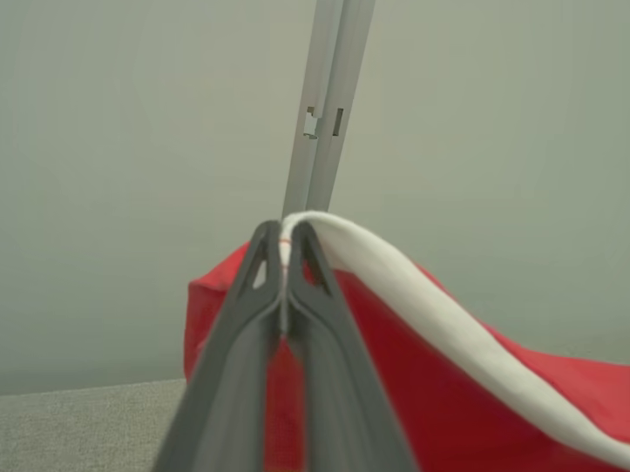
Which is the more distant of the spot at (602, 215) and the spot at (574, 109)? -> the spot at (602, 215)
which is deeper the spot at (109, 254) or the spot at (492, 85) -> the spot at (492, 85)
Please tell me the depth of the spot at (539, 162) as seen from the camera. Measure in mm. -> 641mm
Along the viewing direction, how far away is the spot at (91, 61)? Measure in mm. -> 381mm
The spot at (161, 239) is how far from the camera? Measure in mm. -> 493mm
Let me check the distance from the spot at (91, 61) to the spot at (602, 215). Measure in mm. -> 787mm
